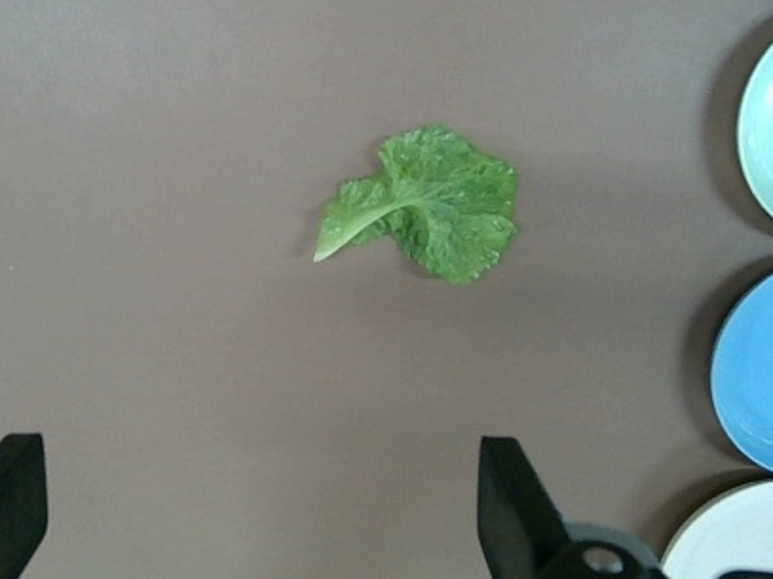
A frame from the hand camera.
Sideways distance, fingertips to the lettuce at (439, 194)? Use a full sentence.
=> The left-right offset of the lettuce at (439, 194) with respect to the end effector is 115 millimeters to the right.
How far past the fingertips, in the pointing direction, is the lettuce at (439, 194)? Use a full sentence.
=> The forward offset of the lettuce at (439, 194) from the gripper's fingertips along the gripper's pointing direction is 431 millimeters.
Gripper-frame vertical error to the lettuce at (439, 194)? Use a full sentence.
=> Viewed through the wrist-mounted camera, the lettuce at (439, 194) is displaced vertically from the gripper's boresight by 30 millimeters up.
